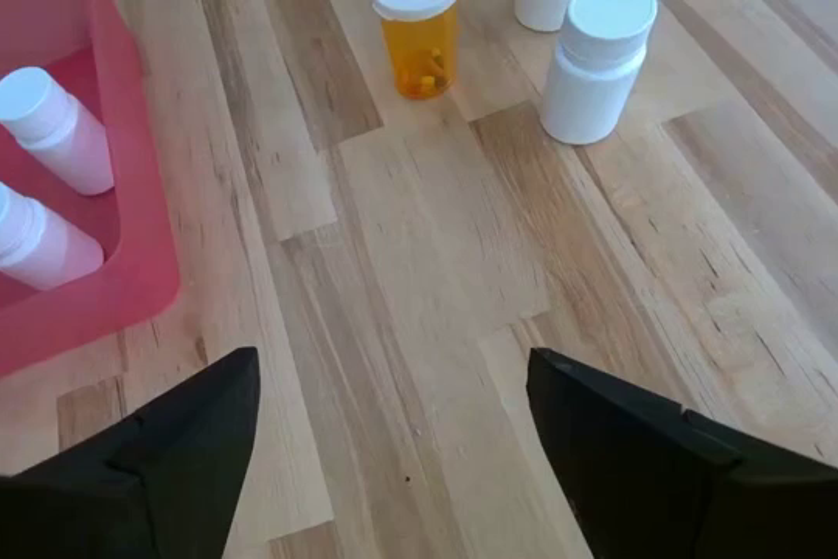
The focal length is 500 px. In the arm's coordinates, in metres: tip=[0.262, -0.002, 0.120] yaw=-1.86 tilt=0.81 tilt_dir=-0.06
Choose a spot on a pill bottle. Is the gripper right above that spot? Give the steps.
Pill bottle: pixel (422, 55)
Going straight down, the gripper lands at: (446, 439)
Offset right in the image ≈ 0.005 m (measured in the arm's xy plane; from this camera angle, the point appears left of the landing spot)
Offset up in the image ≈ 0.193 m
Image right, in the arm's axes = (cos(yaw), sin(yaw)) = (cos(-1.86), sin(-1.86)) = (-0.285, -0.958)
Image up, in the arm's axes = (-sin(yaw), cos(yaw)) = (0.958, -0.285)
Move = offset right × image right + offset up × image up = 0.005 × (-0.285, -0.958) + 0.193 × (0.958, -0.285) = (0.183, -0.060) m
New position = tip + move = (0.262, -0.002) + (0.183, -0.060) = (0.445, -0.062) m
Distance to move = √(0.183² + (-0.060)²) = 0.193 m
Lined up (within 0.02 m)? 0.193 ≥ 0.02, so no
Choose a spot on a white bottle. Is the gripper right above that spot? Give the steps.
White bottle: pixel (53, 124)
Going straight down, the gripper lands at: (446, 439)
Offset right in the image ≈ -0.191 m
Offset up in the image ≈ 0.158 m
Image right, in the arm's axes = (cos(yaw), sin(yaw)) = (cos(-1.86), sin(-1.86)) = (-0.285, -0.958)
Image up, in the arm's axes = (-sin(yaw), cos(yaw)) = (0.958, -0.285)
Move = offset right × image right + offset up × image up = -0.191 × (-0.285, -0.958) + 0.158 × (0.958, -0.285) = (0.206, 0.138) m
New position = tip + move = (0.262, -0.002) + (0.206, 0.138) = (0.468, 0.136) m
Distance to move = √(0.206² + 0.138²) = 0.248 m
Lined up (within 0.02 m)? 0.248 ≥ 0.02, so no
